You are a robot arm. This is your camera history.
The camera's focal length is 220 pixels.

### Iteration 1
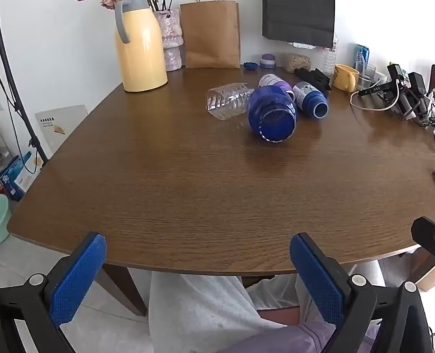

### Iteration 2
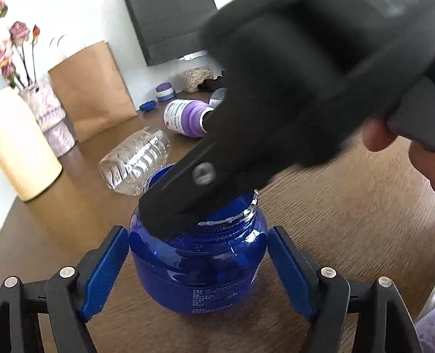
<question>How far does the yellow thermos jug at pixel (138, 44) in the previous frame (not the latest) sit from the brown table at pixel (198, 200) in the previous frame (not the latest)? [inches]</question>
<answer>18.3</answer>
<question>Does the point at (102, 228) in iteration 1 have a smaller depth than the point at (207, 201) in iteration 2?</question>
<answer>no</answer>
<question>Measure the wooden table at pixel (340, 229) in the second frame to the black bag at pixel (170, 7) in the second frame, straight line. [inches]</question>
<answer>25.4</answer>
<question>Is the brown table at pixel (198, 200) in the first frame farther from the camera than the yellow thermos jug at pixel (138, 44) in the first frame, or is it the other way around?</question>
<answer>yellow thermos jug</answer>
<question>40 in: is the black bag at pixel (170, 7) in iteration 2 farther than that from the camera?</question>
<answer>no</answer>
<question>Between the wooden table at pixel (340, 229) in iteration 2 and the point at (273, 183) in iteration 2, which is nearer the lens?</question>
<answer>wooden table at pixel (340, 229) in iteration 2</answer>
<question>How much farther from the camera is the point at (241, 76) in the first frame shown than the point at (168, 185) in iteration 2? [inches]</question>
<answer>23.0</answer>
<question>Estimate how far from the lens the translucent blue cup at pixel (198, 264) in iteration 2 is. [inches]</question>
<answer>3.9</answer>
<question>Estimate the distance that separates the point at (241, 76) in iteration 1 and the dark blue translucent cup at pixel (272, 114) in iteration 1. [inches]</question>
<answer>15.6</answer>
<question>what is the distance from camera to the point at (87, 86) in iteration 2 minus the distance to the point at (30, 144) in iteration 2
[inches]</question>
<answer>7.0</answer>
